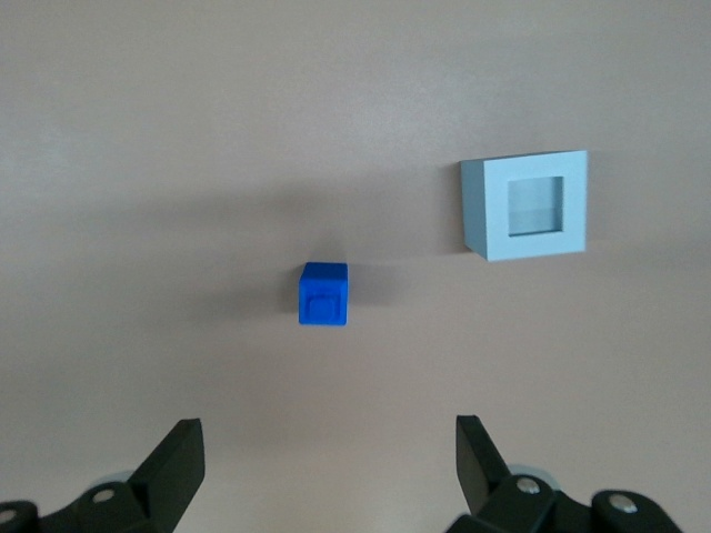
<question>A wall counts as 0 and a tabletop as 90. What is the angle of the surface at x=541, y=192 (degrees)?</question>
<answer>80 deg.</answer>
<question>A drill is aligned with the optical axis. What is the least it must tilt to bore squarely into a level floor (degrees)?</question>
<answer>14 deg.</answer>
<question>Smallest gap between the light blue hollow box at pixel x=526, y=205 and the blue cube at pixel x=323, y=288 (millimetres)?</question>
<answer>122 millimeters.</answer>
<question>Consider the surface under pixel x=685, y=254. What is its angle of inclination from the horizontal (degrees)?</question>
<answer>0 deg.</answer>
